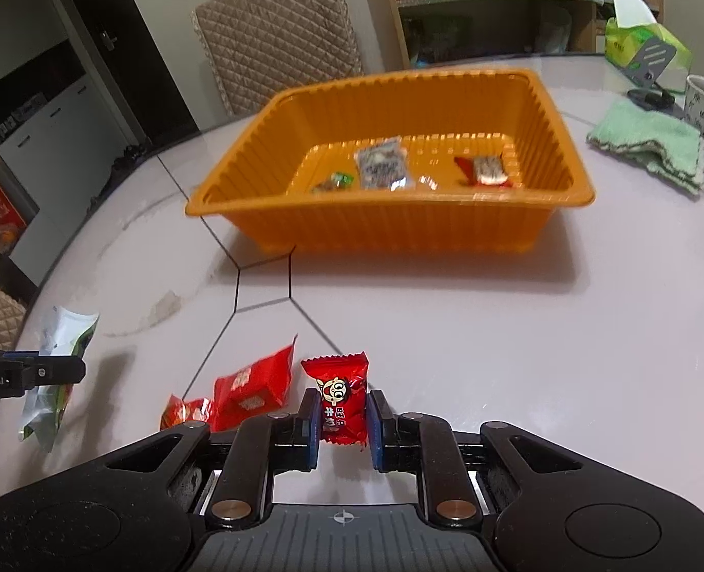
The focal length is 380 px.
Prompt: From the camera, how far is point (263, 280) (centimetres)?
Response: 29.7 centimeters

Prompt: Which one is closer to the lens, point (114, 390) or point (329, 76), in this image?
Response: Point (114, 390)

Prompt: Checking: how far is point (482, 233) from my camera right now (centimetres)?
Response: 24.5 centimeters

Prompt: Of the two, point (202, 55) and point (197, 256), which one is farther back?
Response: Point (202, 55)

